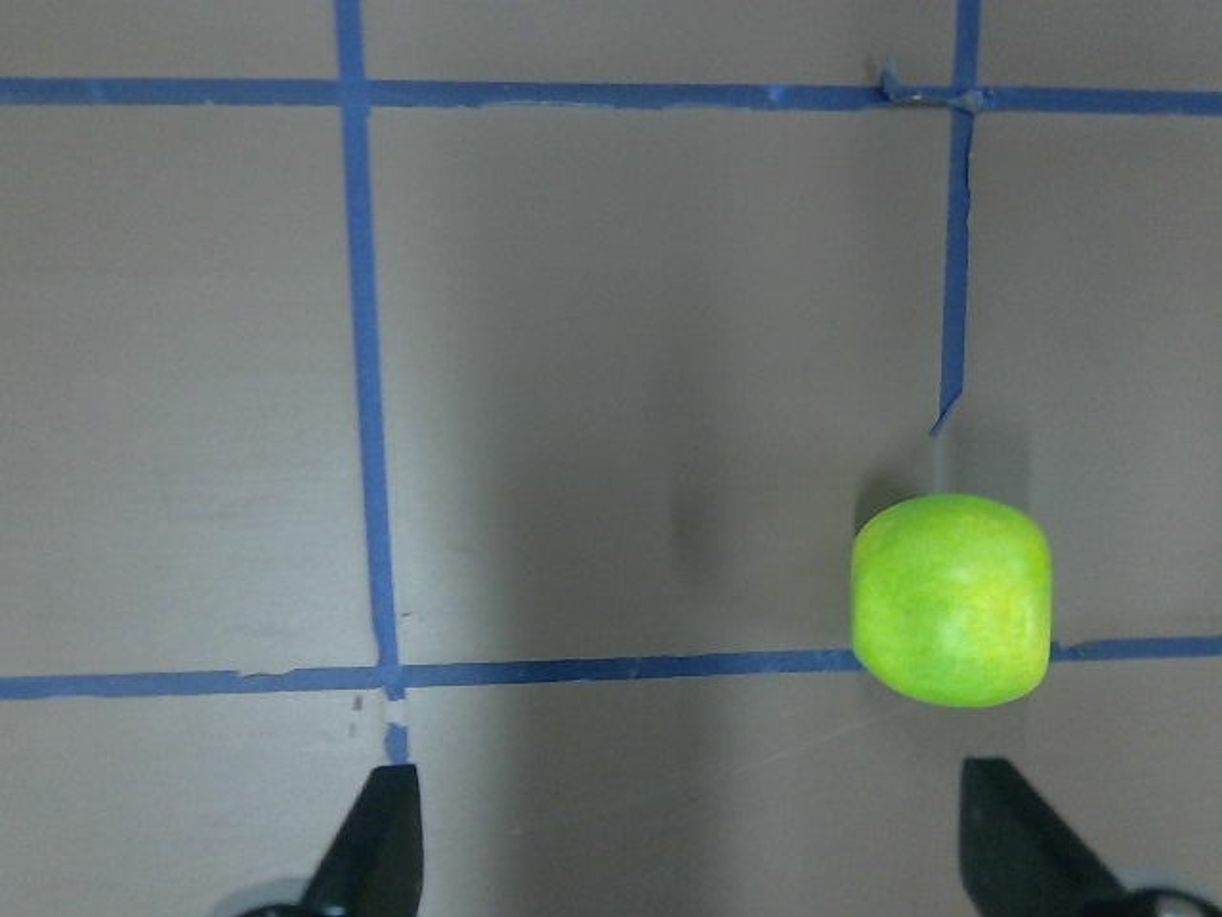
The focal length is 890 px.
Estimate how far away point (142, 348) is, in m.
0.354
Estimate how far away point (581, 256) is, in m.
0.360
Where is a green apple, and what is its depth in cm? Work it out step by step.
Location: (951, 568)
Edge pixels: (951, 493), (951, 705)
Apparent span = 705 − 493 = 212 px
True span ≈ 7.9 cm
Distance from the camera = focal length × true span / apparent span = 890 × 7.9 / 212 = 33.2 cm
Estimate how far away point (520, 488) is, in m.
0.371
